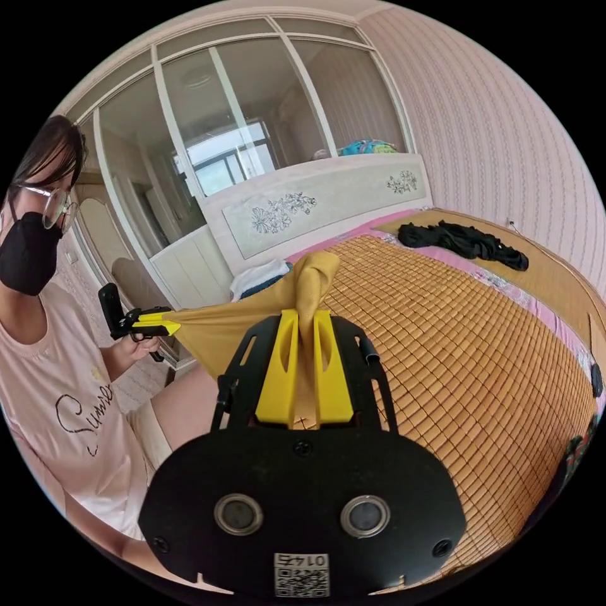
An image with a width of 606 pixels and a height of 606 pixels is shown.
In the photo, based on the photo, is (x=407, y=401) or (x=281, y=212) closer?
(x=407, y=401)

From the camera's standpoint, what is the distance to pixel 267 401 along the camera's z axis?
64 mm

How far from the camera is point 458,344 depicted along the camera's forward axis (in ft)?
1.31

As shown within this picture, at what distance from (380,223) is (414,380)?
129.5 cm

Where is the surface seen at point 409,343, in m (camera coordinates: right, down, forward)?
(0.309, 0.099, 0.463)

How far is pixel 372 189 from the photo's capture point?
1.19 m

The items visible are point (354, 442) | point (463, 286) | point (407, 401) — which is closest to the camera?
point (354, 442)

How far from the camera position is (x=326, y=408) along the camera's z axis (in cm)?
6.1

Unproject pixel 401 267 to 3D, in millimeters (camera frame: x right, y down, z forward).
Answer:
(466, -203, 763)

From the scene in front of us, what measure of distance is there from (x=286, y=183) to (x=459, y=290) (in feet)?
3.75

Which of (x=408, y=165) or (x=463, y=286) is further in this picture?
(x=408, y=165)

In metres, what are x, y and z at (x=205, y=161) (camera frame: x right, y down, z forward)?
(-0.660, -0.984, 0.827)

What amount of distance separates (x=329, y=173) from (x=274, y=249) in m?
0.68

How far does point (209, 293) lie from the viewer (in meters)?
1.34

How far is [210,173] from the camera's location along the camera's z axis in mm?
873

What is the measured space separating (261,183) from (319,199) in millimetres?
417

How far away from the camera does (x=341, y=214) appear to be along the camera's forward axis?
1202 millimetres

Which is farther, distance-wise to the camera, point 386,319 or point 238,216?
point 238,216

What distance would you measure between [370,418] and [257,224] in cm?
120.2

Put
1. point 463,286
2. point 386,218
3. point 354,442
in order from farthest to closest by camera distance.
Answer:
1. point 386,218
2. point 463,286
3. point 354,442

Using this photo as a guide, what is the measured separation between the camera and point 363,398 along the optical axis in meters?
0.06

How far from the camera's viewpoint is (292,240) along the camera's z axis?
1.17m

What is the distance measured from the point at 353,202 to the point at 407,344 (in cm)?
117.5
